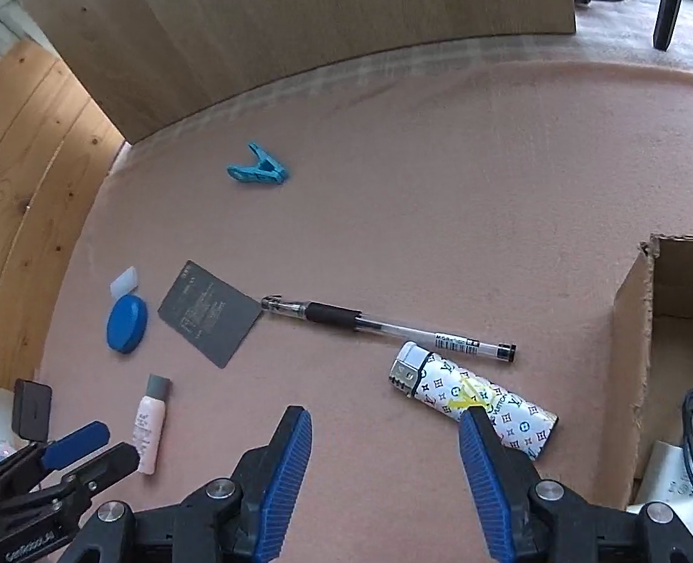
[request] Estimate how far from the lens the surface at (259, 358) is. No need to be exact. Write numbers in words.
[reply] twenty-three centimetres
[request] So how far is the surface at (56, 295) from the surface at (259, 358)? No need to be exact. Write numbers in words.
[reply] thirty-eight centimetres
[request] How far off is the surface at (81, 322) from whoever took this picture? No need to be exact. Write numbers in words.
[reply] thirty-five centimetres
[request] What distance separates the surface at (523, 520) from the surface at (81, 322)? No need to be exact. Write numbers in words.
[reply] forty-three centimetres
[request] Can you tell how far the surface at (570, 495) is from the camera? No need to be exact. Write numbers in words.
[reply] six centimetres
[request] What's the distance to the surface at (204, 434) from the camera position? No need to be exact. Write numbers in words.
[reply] twenty-two centimetres
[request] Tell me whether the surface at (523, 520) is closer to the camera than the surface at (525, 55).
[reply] yep
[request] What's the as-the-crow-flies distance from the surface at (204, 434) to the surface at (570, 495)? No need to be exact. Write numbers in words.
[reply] twenty-two centimetres
